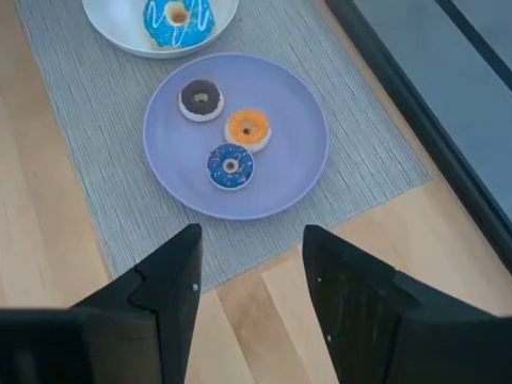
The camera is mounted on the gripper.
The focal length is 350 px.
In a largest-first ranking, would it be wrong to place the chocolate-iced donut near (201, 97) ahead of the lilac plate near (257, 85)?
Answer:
yes
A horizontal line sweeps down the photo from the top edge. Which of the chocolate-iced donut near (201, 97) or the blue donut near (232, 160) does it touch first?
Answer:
the chocolate-iced donut
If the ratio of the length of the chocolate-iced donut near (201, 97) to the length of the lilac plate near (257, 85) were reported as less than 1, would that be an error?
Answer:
no
